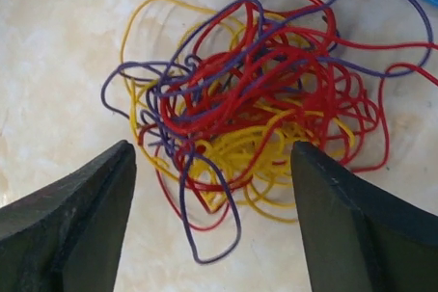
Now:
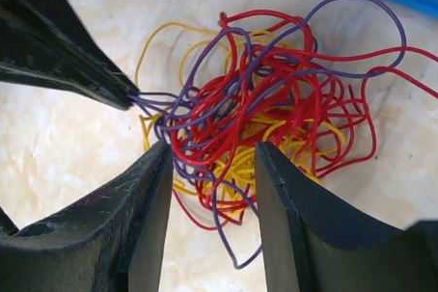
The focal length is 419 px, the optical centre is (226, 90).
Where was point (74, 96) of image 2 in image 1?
[50, 72]
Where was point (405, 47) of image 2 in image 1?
[430, 50]
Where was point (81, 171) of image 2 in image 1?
[58, 155]
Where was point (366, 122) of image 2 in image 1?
[379, 129]
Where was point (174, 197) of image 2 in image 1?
[162, 192]
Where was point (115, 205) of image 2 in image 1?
on the gripper
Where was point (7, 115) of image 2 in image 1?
out of view
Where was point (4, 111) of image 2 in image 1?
out of view
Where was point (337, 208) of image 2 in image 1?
on the gripper
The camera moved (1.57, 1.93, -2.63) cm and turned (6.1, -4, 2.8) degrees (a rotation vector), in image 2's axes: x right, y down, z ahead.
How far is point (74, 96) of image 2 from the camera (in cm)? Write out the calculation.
Same point in image 1: (50, 72)
Lens distortion: small
With the camera's turn undone = (50, 72) rotated by (-6.1, 4, -2.8) degrees = (84, 124)
Disparity in y = 124 − 96 = 28 px
Pixels from centre = 124 − 90 = 34 px
Depth = (focal length × move down − pixels from centre × move ahead) ÷ disparity = (419 × 1.93 − 34 × (-2.63)) ÷ 28 = (808.67 − (-89.42)) ÷ 28 = 898.09 ÷ 28 = 32.1 cm
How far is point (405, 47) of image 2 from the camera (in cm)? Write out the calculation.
Same point in image 1: (430, 50)
Lens distortion: small
With the camera's turn undone = (430, 50) rotated by (-6.1, 4, -2.8) degrees = (465, 83)
Disparity in x = 465 − 405 = 60 px
Pixels from centre = 465 − 226 = 239 px
Depth = (focal length × move right − pixels from centre × move ahead) ÷ disparity = (419 × 1.57 − 239 × (-2.63)) ÷ 60 = (657.83 − (-628.57)) ÷ 60 = 1286.4 ÷ 60 = 21.4 cm
